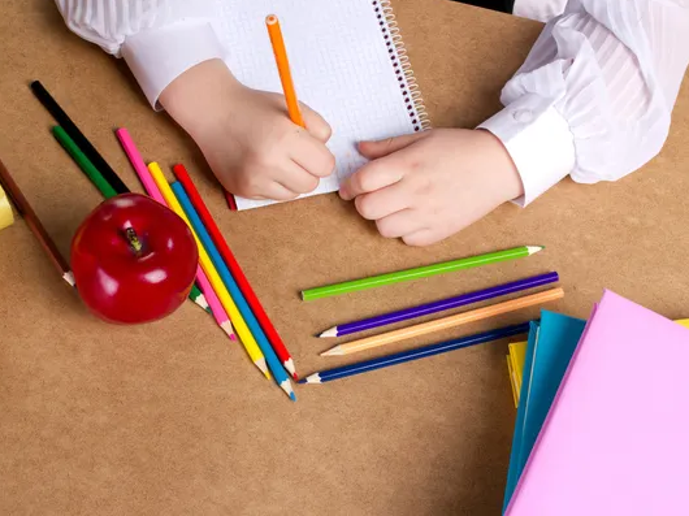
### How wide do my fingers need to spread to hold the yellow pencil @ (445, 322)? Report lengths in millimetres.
8

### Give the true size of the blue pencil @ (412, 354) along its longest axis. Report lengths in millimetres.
163

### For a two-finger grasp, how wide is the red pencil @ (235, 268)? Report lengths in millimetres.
7

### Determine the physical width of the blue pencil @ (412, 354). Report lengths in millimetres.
6

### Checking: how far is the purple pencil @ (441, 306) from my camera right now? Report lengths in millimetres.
907

